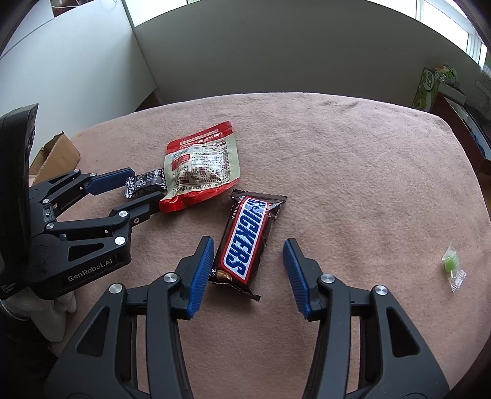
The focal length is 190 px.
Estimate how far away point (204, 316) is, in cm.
10.4
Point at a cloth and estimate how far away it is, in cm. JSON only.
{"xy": [353, 169], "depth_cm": 14.8}
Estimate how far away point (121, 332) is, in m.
0.044
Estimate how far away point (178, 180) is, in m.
0.157
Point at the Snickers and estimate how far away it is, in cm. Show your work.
Pixel: (245, 238)
Endpoints: (222, 235), (265, 247)
Size in the image = sqrt((265 - 222)**2 + (247 - 235)**2) = 45 px
Physical size ~ 2.8 cm
Distance = focal length * physical size / size in the image = 190 * 2.8 / 45 = 11.8 cm
